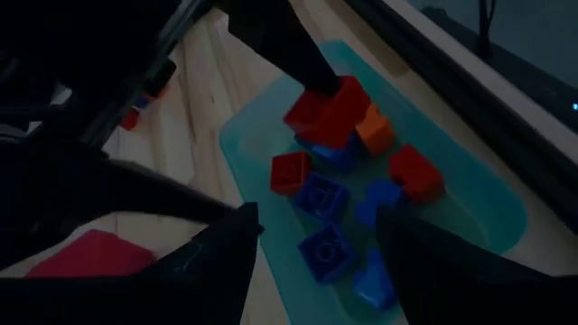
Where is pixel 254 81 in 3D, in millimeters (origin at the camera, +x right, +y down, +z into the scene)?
(-47, -104, 368)

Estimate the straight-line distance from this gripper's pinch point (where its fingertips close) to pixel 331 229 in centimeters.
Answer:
10.8

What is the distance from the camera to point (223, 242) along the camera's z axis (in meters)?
0.07

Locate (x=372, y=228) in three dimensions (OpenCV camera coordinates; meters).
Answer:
(0.058, 0.046, 0.211)

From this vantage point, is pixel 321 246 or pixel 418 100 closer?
pixel 321 246

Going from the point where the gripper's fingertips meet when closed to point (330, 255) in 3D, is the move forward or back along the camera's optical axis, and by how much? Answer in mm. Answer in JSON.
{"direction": "forward", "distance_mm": 97}

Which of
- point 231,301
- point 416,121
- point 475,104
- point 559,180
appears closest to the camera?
point 231,301

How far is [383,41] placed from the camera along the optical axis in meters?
0.29

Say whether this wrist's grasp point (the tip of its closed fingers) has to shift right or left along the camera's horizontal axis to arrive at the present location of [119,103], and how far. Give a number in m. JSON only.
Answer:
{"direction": "left", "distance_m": 0.080}

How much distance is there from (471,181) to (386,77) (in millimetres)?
123

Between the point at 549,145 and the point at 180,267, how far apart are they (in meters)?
0.21

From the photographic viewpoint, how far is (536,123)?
0.18 meters

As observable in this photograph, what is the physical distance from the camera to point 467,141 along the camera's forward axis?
21.1 centimetres

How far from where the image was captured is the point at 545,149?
0.573 ft

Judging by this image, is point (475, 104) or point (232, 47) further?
point (232, 47)

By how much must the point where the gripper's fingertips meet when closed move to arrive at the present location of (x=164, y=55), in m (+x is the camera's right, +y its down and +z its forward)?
(-0.065, -0.065, 0.016)

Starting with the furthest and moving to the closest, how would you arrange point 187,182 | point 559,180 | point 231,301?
point 187,182 → point 559,180 → point 231,301

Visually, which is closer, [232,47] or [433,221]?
[433,221]

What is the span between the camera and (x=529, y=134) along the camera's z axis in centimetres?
18.1

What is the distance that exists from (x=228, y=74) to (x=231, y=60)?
0.95 inches

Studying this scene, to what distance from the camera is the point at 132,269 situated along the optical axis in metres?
0.28

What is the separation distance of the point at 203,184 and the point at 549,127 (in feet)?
1.01

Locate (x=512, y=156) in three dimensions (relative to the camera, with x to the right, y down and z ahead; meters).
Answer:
(0.141, -0.005, 0.185)

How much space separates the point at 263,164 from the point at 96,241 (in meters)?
0.17

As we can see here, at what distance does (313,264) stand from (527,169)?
149 mm

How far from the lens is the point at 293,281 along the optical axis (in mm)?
232

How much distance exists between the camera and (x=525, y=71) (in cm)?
55.8
